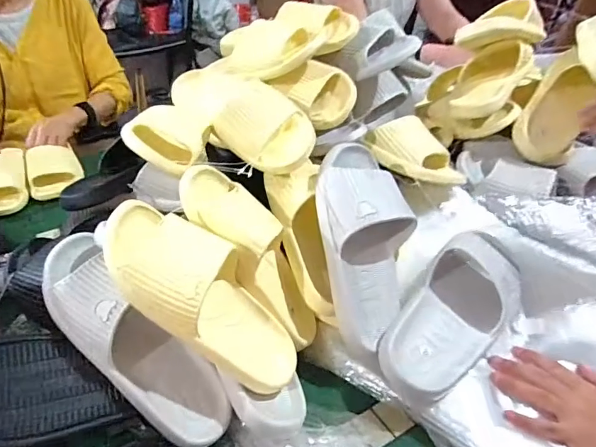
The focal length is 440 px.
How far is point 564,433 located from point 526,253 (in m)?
0.247

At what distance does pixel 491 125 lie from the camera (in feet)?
2.677

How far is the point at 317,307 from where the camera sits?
1.773 ft

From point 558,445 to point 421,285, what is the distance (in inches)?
8.01

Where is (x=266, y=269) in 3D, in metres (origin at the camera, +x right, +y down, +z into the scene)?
(-0.044, 0.059, 0.565)

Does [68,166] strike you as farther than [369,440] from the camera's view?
Yes

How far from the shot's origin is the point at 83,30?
3.126 feet

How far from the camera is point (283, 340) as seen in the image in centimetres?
49.6

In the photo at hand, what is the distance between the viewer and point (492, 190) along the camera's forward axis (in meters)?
0.745

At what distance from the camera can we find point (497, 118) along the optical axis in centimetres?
82.3

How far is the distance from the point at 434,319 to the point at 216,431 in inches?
11.20

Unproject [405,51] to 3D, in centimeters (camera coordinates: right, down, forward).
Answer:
(16.6, -27.9, 75.9)

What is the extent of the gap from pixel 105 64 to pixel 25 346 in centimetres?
81.5

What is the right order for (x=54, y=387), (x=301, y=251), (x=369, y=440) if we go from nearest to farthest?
(x=54, y=387) → (x=369, y=440) → (x=301, y=251)

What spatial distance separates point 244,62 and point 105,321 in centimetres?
43.9

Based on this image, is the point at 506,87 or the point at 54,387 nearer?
the point at 54,387

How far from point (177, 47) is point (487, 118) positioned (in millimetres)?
2051

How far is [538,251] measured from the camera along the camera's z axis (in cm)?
68.4

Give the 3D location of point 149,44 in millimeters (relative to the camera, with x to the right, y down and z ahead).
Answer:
(-828, -989, 2331)

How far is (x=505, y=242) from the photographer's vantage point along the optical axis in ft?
2.226

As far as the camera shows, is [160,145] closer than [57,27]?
Yes

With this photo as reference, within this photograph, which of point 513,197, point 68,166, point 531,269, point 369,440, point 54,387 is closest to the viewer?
point 54,387

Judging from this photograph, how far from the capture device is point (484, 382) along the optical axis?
53.6cm
